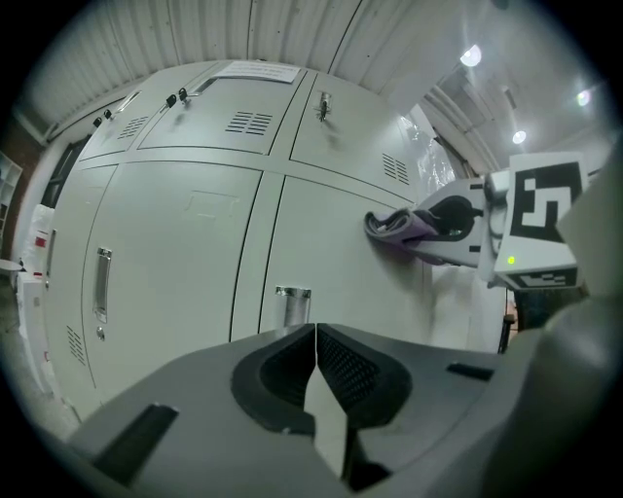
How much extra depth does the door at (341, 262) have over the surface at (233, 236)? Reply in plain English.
Subtracting the depth of the surface at (233, 236) from that of the door at (341, 262) gives 0.031 metres.
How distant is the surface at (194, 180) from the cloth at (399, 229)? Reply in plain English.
The Euclidean distance from the cloth at (399, 229) to the surface at (194, 180) measures 0.270 metres.
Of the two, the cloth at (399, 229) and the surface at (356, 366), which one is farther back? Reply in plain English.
Out of the cloth at (399, 229) and the surface at (356, 366), the one further from the camera is the cloth at (399, 229).
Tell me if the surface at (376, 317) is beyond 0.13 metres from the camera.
yes
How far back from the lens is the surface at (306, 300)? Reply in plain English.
In camera coordinates, the surface at (306, 300) has a depth of 0.168 metres.
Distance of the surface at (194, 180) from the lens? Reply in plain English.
The surface at (194, 180) sits 0.154 metres from the camera.
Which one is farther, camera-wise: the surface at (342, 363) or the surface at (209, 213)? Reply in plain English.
For the surface at (342, 363) versus the surface at (209, 213), the deeper object is the surface at (209, 213).
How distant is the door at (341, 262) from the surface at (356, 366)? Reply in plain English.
The door at (341, 262) lies at a distance from the surface at (356, 366) of about 0.136 metres.
